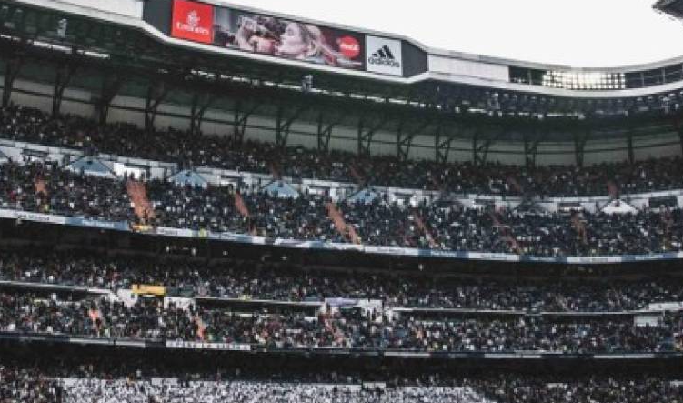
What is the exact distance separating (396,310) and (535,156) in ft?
87.1

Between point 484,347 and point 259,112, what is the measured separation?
29.1m

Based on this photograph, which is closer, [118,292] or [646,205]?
[118,292]

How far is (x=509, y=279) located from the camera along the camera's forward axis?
69.9m

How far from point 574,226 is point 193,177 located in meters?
35.3

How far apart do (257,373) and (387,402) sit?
383 inches

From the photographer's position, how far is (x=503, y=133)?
3035 inches

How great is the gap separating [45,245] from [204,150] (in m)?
16.6

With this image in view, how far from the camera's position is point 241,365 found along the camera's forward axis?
185 ft

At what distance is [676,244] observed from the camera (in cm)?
6660

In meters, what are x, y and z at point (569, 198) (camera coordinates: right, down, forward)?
(22.18, -0.28, 75.70)

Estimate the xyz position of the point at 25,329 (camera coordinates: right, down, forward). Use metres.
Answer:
(-20.22, 8.21, 48.63)

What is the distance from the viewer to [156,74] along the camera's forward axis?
198 feet

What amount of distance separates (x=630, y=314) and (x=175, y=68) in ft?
142

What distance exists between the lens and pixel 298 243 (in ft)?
201

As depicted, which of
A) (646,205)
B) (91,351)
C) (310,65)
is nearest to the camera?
(91,351)

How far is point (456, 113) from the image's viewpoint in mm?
70914

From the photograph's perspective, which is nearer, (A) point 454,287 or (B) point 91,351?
(B) point 91,351

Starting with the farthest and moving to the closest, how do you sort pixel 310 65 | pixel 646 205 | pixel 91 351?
pixel 646 205 → pixel 310 65 → pixel 91 351

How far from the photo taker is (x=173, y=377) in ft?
176

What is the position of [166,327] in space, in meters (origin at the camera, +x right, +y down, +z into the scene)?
(-12.19, 8.81, 53.31)

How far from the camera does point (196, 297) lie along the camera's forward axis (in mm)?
57130
